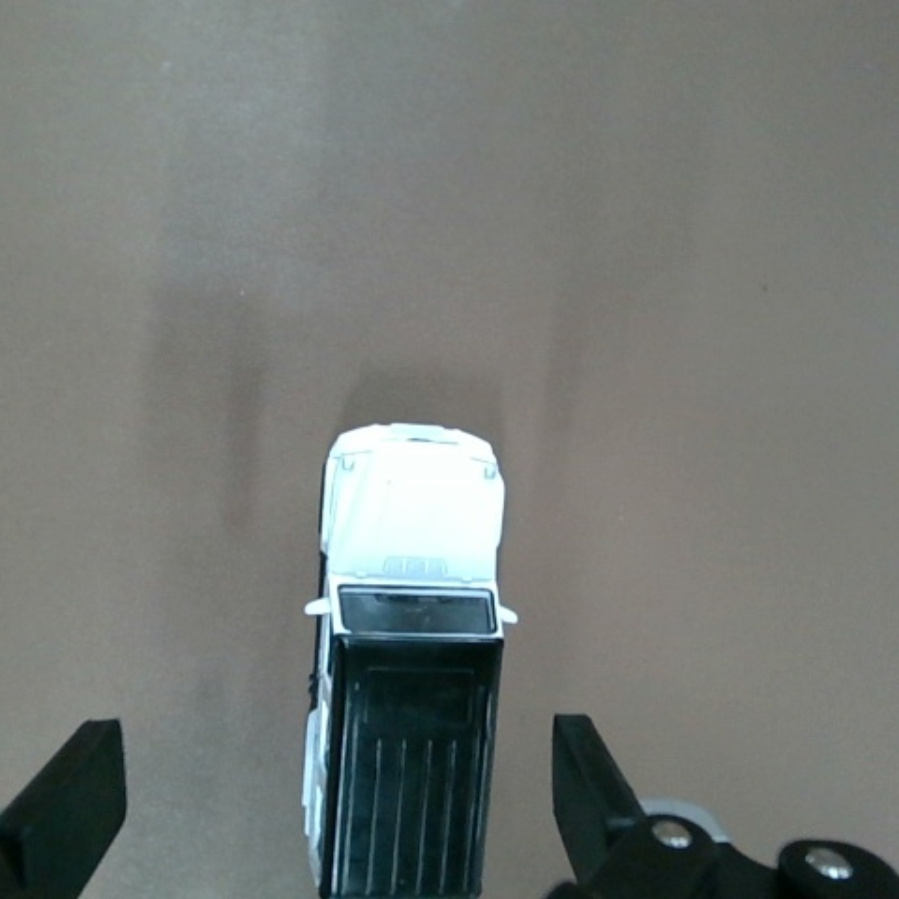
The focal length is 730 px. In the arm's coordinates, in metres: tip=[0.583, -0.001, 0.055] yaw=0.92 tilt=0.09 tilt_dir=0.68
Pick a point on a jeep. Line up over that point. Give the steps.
Jeep: at (405, 656)
Spot straight below the gripper: (341, 710)
Offset right in the image ~ 0.016 m
Offset up in the image ~ 0.012 m
Image right, in the arm's axes = (cos(yaw), sin(yaw)) = (cos(0.92), sin(0.92)) = (0.606, 0.796)
Image up, in the arm's axes = (-sin(yaw), cos(yaw)) = (-0.796, 0.606)
Move = offset right * image right + offset up * image up = 0.016 * (0.606, 0.796) + 0.012 * (-0.796, 0.606) = (0.000, 0.020) m
New position = tip + move = (0.583, -0.001) + (0.000, 0.020) = (0.583, 0.019) m
Distance to move = sqrt(0.000**2 + 0.020**2) = 0.02000 m
Lined up before moving (within 0.02 m)? 0.02000 >= 0.02, so no
